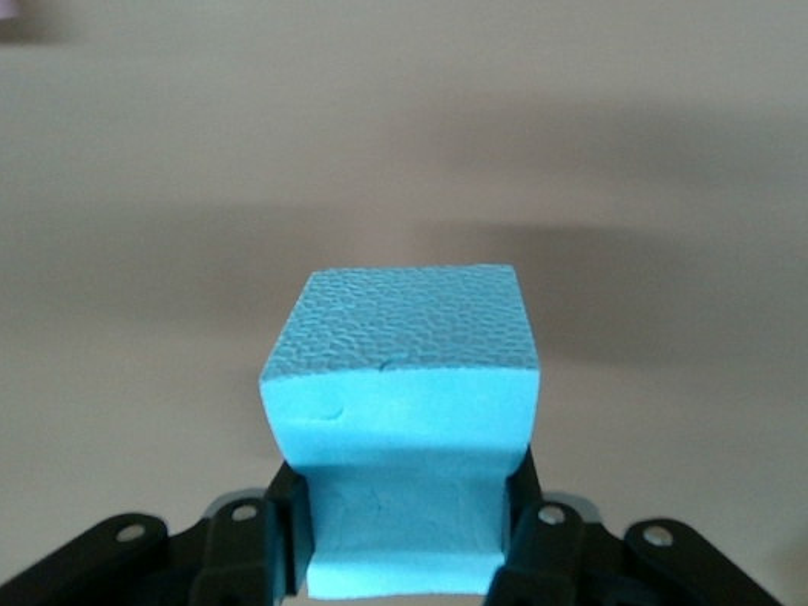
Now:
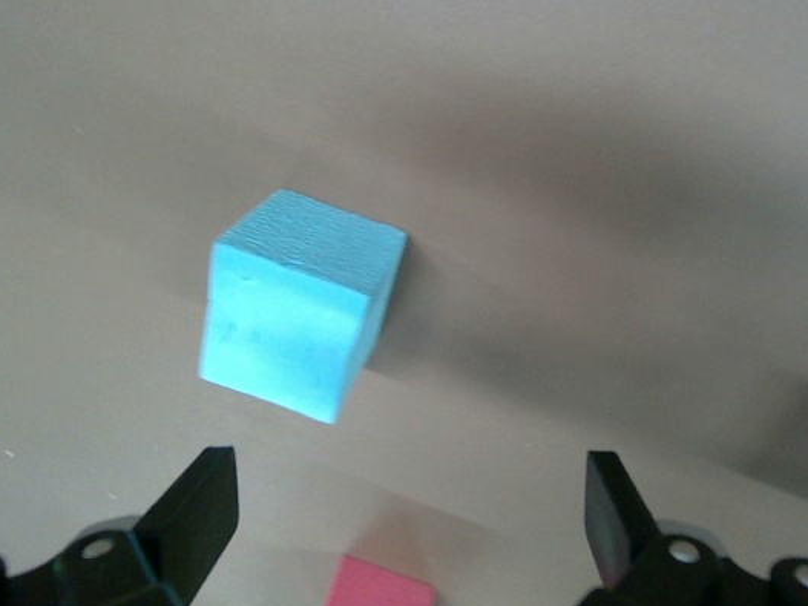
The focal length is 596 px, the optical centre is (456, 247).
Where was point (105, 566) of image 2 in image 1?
on the gripper
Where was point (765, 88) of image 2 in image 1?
[79, 184]
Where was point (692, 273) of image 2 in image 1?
[127, 321]
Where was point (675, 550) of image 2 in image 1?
on the gripper
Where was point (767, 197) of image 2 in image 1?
[133, 253]
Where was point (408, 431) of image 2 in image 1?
[31, 506]
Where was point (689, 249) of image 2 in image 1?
[112, 305]
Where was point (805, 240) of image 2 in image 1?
[178, 273]
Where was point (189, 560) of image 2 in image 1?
on the gripper
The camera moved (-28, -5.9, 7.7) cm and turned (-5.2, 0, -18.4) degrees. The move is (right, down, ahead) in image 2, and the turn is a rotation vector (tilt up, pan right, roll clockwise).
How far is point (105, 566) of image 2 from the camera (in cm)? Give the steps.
Same point in image 1: it moves with the camera, so can't triangulate
Depth: about 10.0 cm
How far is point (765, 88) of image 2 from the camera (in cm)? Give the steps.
Same point in image 1: (79, 184)
Lens distortion: small
With the camera's turn undone = (79, 184) rotated by (5.2, 0, 18.4) degrees = (119, 10)
Disparity in x = 119 - 765 = -646 px
Pixels from centre = 119 - 456 = -337 px
Depth = (focal length * move right - pixels from centre * move ahead) / disparity = (596 * (-28) - (-337) * 7.7) / (-646) = (-16688 - (-2594.9)) / (-646) = -14093.1 / (-646) = 21.8 cm
